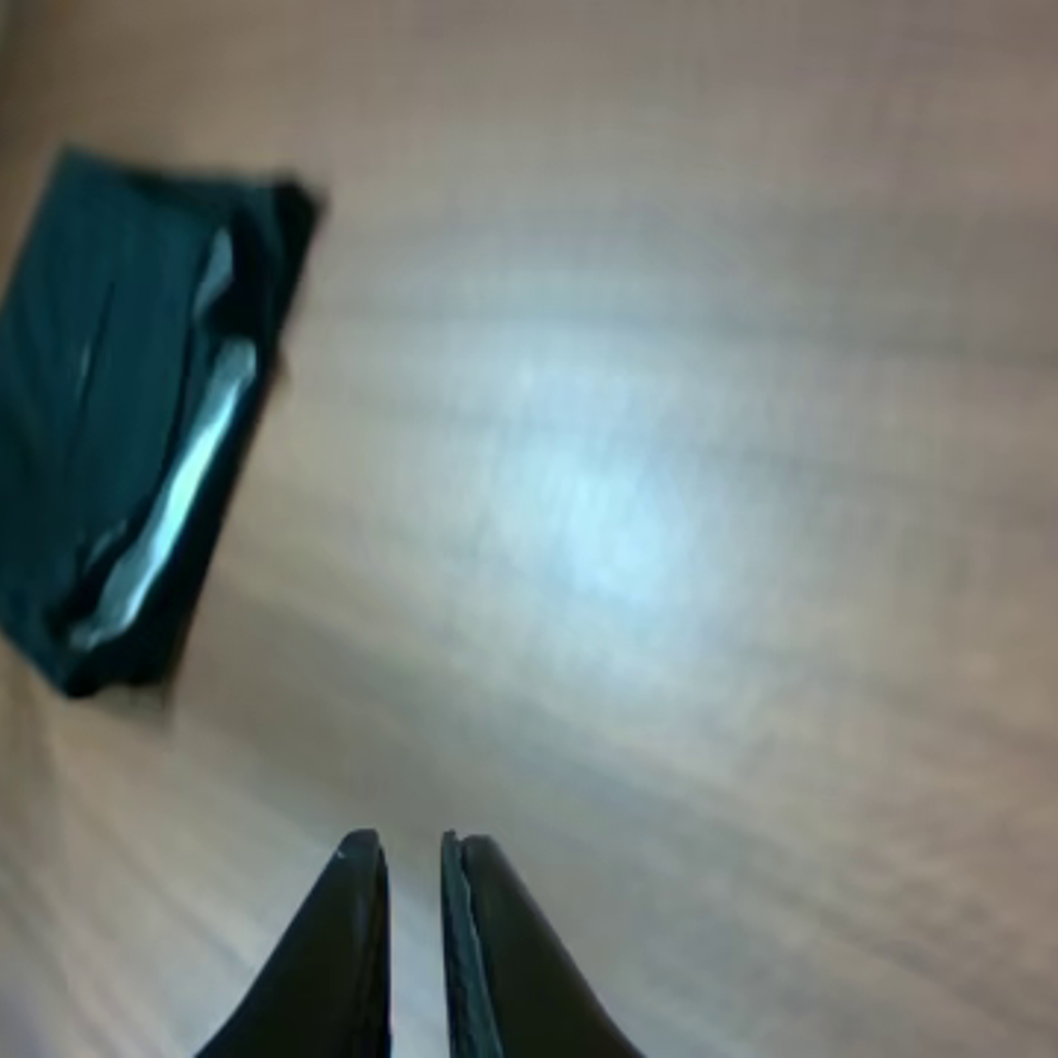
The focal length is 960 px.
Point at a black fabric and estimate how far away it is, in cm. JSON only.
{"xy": [107, 336], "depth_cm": 52.3}
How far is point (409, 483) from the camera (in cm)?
40.7
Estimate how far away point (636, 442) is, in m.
0.342
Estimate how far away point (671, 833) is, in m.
0.308
